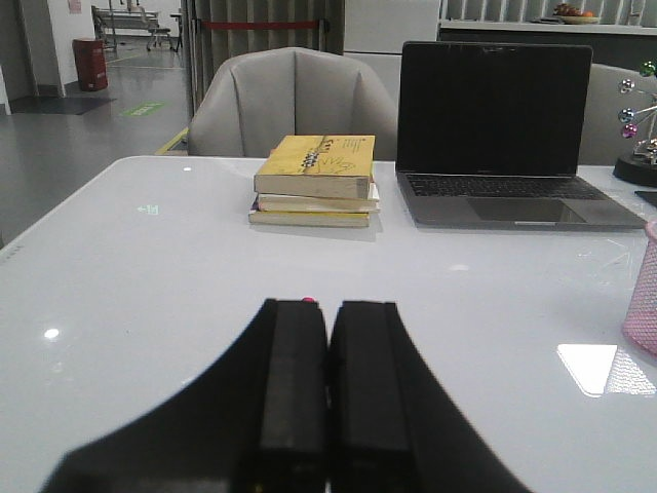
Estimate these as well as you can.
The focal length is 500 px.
<question>what's the real distance the spot at pixel (x=579, y=431) to the spot at pixel (x=72, y=264)
Tell me briefly.</question>
<answer>Roughly 48.9 centimetres.</answer>
<question>how far is it the spot at pixel (x=250, y=393) to the spot at pixel (x=240, y=90)
Tell me briefly.</question>
<answer>Close to 111.0 centimetres.</answer>
<question>What's the 3D distance the spot at pixel (x=578, y=195) to the spot at pixel (x=623, y=173)? Tell me briefly.</question>
<answer>The distance is about 17.9 centimetres.</answer>
